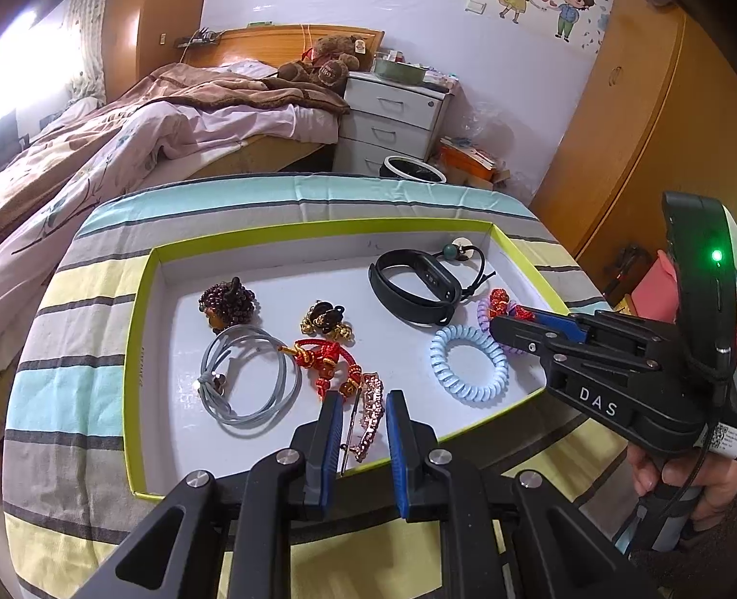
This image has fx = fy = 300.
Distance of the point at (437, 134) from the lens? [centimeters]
121.1
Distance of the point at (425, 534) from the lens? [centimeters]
10.6
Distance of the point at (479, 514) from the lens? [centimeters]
5.2
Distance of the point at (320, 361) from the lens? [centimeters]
14.8
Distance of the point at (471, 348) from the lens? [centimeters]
18.9
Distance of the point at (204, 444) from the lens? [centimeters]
11.4
